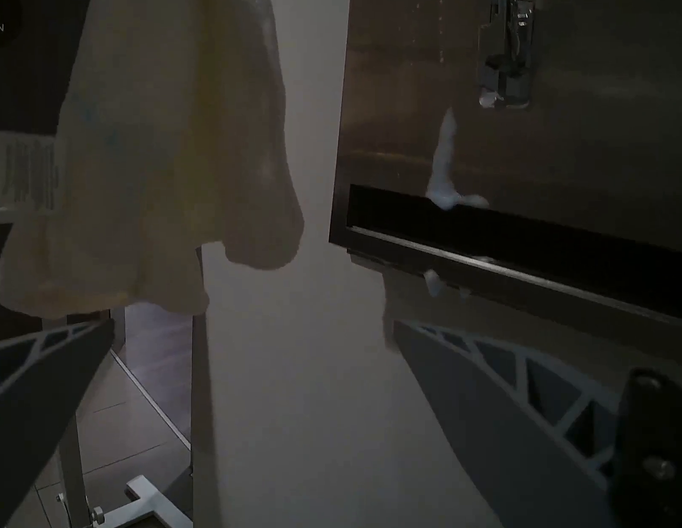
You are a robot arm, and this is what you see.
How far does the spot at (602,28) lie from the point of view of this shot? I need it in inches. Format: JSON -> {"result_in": 7.9}
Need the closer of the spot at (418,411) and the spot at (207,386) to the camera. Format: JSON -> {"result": "spot at (418,411)"}
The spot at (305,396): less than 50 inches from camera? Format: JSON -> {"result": true}
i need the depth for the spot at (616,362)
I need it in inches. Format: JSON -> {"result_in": 11.2}
